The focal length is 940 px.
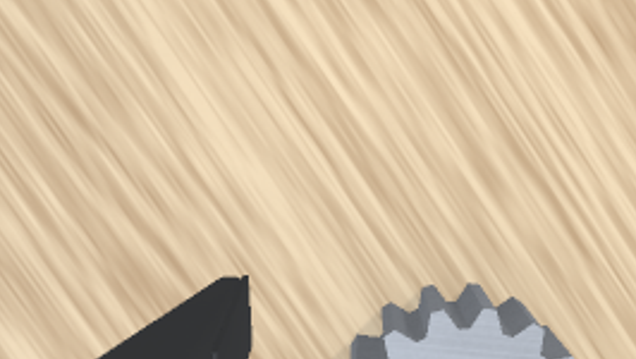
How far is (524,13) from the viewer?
0.569ft

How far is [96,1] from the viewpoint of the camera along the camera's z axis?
0.177 meters

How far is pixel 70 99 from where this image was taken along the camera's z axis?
7.03 inches

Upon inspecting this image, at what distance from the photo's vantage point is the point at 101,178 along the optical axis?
0.589 ft

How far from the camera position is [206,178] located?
0.179 metres
